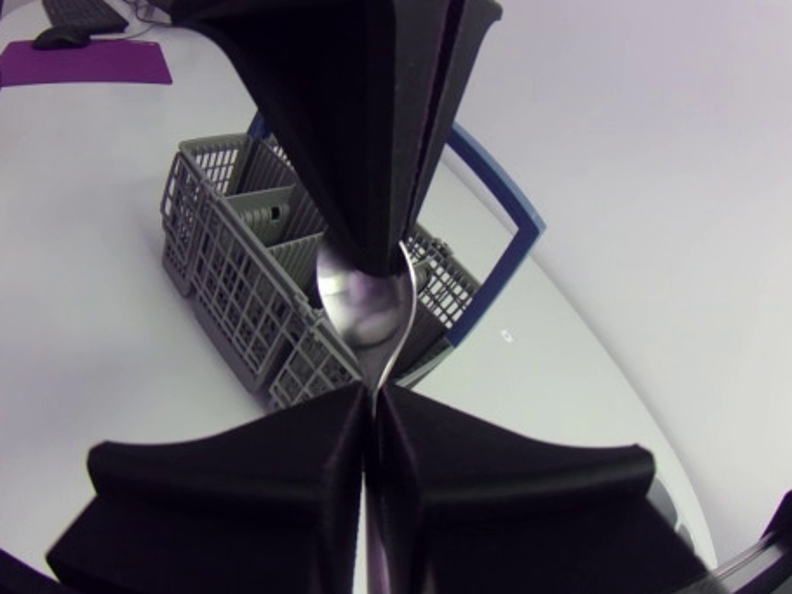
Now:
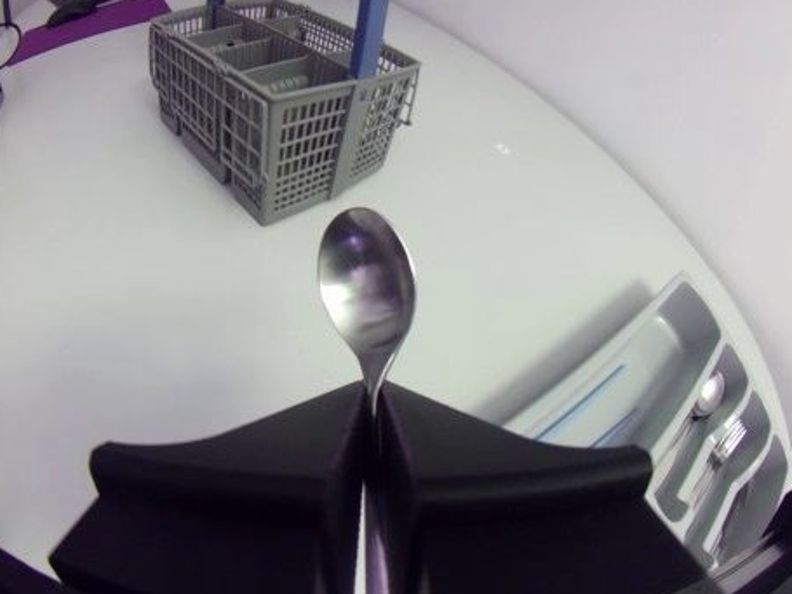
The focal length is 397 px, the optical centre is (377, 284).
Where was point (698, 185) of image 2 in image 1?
[666, 361]
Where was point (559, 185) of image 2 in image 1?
[552, 375]
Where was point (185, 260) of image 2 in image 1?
hidden
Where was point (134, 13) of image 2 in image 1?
[133, 65]
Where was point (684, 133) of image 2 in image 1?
[663, 313]
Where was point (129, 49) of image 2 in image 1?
[120, 122]
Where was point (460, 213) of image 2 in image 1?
hidden
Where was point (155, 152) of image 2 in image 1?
[160, 320]
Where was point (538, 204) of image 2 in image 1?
[538, 403]
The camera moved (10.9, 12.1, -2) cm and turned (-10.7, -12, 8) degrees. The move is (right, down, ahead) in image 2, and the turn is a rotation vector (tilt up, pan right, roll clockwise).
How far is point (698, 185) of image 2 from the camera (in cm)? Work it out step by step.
Same point in image 1: (666, 361)
Lens distortion: too large to triangulate
Estimated depth ≈ 46.9 cm
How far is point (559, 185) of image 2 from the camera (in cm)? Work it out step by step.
Same point in image 1: (552, 375)
Lens distortion: too large to triangulate
Estimated depth ≈ 45.8 cm
